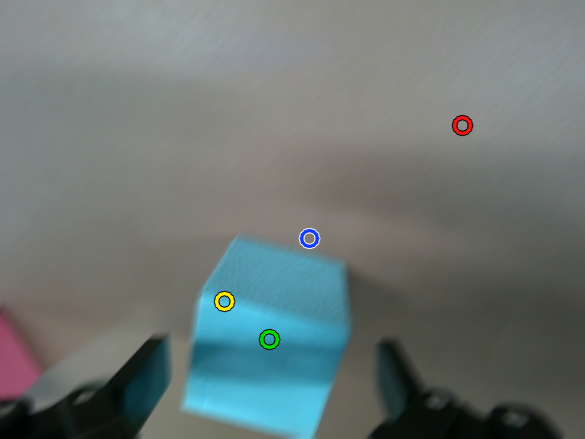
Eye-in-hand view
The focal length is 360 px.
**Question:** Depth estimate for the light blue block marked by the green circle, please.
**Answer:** 0.136 m

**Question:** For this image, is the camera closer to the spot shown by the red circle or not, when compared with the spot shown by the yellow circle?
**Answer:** No

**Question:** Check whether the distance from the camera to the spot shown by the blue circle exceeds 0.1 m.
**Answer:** Yes

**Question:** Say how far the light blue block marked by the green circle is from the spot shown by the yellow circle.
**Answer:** 0.023 m

